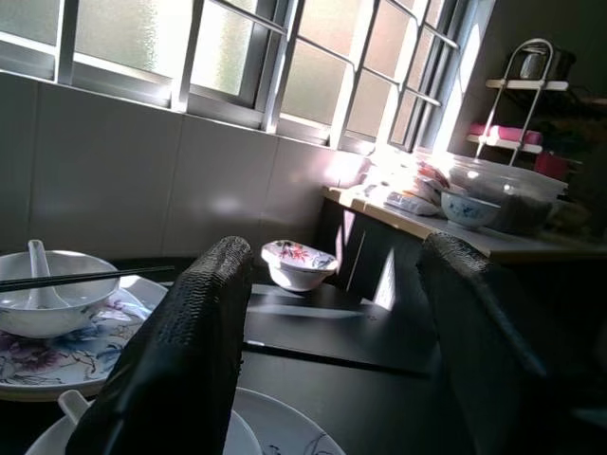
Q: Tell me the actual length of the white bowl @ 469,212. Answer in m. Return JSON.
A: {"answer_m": 0.101}
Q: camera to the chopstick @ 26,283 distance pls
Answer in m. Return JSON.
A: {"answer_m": 0.365}
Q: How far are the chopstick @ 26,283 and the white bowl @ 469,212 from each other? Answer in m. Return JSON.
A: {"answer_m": 0.707}
